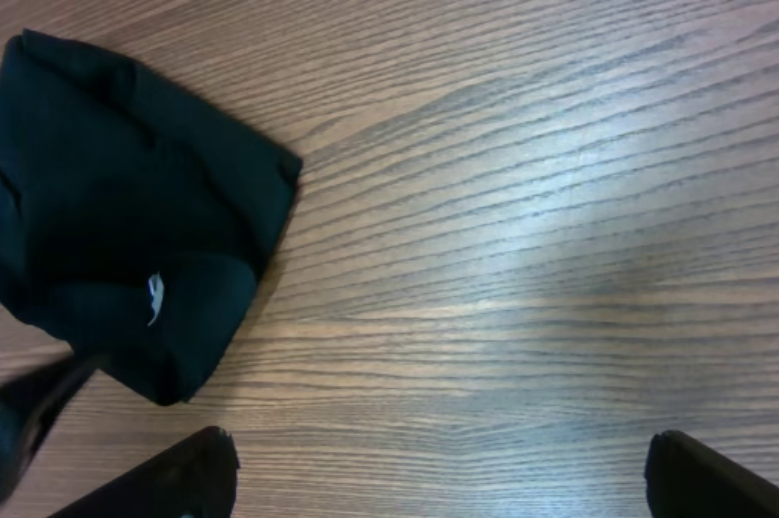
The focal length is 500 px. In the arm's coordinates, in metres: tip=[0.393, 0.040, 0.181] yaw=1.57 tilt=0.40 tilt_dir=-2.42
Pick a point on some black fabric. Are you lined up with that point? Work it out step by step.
Black fabric: at (135, 189)
Going straight down, the gripper lands at: (534, 293)
Offset right in the image ≈ -0.255 m
Offset up in the image ≈ 0.059 m
Image right, in the arm's axes = (cos(yaw), sin(yaw)) = (cos(1.57), sin(1.57)) = (0.001, 1.000)
Image up, in the arm's axes = (-sin(yaw), cos(yaw)) = (-1.000, 0.001)
Move = offset right · image right + offset up · image up = -0.255 · (0.001, 1.000) + 0.059 · (-1.000, 0.001) = (-0.059, -0.255) m
Target = tip + move = (0.393, 0.040) + (-0.059, -0.255) = (0.334, -0.215) m
Length of the move = √((-0.059)² + (-0.255)²) = 0.262 m
Lined up (within 0.02 m)? 0.262 ≥ 0.02, so no
